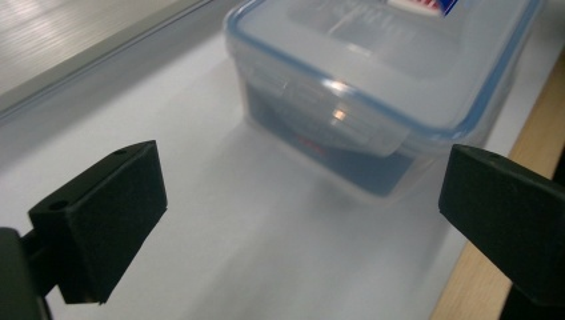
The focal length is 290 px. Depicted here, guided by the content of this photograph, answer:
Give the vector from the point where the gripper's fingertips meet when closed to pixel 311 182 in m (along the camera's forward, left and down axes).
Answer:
(0.058, -0.007, 0.011)

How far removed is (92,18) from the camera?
0.747 feet

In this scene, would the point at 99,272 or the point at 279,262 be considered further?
the point at 279,262

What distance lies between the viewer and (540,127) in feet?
0.660

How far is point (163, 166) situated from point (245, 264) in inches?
3.05

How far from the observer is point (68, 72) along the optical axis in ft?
0.665

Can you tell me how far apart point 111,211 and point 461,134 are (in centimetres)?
12.1

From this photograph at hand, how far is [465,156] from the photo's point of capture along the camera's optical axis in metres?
0.084

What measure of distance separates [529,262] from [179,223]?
0.142m

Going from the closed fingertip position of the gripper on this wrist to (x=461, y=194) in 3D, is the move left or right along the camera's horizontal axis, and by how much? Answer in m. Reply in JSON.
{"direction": "right", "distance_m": 0.043}

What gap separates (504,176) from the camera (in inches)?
2.83

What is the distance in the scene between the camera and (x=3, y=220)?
0.497ft

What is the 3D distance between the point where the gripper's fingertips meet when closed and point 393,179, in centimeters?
6.1

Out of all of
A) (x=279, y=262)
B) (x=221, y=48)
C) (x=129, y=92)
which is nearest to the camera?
(x=279, y=262)

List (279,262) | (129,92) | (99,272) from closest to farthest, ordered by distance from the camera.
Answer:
(99,272) → (279,262) → (129,92)

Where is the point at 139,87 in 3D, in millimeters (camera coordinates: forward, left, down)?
(207, 103, -53)

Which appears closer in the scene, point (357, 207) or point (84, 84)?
point (357, 207)

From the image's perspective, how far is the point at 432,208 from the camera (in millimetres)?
163

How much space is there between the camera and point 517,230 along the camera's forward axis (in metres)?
0.068

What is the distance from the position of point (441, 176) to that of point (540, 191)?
119mm

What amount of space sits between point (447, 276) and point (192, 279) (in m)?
0.125

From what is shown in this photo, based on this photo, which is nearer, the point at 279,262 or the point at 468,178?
the point at 468,178

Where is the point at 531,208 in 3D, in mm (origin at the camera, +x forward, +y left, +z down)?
(65, -57, 11)

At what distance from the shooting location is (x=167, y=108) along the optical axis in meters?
0.197

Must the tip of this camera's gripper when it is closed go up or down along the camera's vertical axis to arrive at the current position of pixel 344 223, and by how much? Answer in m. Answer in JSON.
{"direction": "down", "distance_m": 0.032}

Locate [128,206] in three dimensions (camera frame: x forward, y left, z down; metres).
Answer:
(0.075, 0.040, 0.012)

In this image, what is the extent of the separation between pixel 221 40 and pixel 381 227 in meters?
0.190
